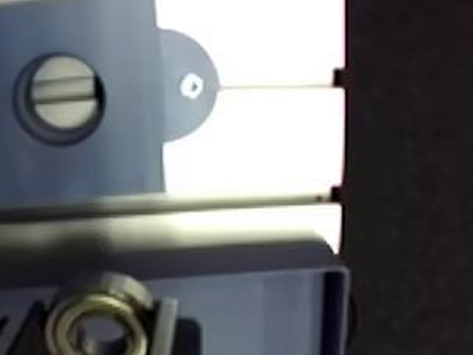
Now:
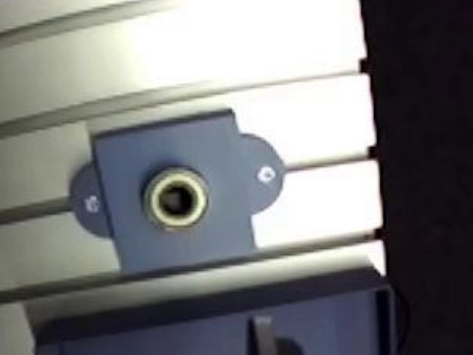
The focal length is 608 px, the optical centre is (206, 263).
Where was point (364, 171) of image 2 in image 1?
[326, 102]
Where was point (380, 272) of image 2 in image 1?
[333, 249]
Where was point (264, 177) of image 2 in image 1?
[188, 90]
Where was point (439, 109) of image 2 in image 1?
[412, 104]
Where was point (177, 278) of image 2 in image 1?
[53, 226]
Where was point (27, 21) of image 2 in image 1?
out of view
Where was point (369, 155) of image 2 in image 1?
[334, 82]
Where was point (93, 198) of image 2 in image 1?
out of view
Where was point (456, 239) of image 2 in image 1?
[414, 244]
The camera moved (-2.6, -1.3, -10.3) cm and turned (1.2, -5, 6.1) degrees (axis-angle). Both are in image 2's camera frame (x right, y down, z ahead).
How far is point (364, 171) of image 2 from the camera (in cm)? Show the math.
Match in image 1: (326, 102)
Lens distortion: too large to triangulate
Estimated depth ≈ 33.4 cm
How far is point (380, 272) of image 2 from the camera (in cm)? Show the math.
Match in image 1: (333, 249)
Lens distortion: too large to triangulate
Estimated depth ≈ 34.8 cm
